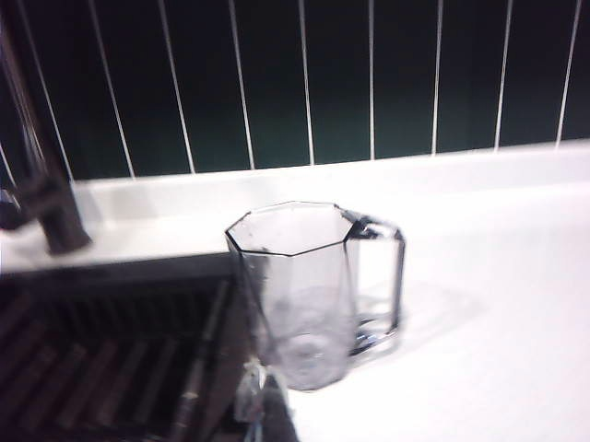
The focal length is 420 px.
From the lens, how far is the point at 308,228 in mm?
278

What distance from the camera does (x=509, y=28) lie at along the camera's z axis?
0.481 meters

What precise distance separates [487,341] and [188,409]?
0.208 m

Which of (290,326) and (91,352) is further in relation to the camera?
(91,352)

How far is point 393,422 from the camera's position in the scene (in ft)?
0.792

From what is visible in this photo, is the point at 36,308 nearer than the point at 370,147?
Yes

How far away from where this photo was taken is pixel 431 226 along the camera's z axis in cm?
48.0

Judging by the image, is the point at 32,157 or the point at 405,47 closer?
the point at 32,157

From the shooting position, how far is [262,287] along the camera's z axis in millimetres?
243

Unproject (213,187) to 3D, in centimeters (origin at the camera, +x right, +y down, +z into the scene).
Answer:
(-11.1, -4.1, 53.6)

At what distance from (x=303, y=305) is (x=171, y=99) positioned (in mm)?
361

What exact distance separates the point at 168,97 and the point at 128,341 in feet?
0.925

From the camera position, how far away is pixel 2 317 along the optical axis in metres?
0.381

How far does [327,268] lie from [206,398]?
119 millimetres

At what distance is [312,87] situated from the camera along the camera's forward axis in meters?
0.503

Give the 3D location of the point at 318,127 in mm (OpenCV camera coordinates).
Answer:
(23, -115, 522)

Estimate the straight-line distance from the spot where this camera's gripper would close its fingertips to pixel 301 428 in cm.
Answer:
17.0

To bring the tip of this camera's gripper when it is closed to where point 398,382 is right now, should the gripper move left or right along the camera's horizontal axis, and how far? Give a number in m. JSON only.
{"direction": "right", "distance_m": 0.071}

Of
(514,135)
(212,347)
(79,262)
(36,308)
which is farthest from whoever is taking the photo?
(514,135)

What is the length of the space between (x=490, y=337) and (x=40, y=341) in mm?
399

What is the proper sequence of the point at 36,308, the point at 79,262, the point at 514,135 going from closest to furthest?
1. the point at 36,308
2. the point at 79,262
3. the point at 514,135

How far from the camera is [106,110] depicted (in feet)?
1.672

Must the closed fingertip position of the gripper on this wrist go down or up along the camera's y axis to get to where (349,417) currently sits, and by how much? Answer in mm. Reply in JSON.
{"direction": "down", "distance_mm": 79}

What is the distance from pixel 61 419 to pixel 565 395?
0.370 meters

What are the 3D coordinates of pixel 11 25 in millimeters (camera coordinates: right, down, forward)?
(-277, -187, 400)

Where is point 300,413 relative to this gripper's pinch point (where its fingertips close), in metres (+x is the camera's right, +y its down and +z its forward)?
(0.009, 0.079, 0.157)

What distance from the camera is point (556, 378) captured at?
25.9 cm
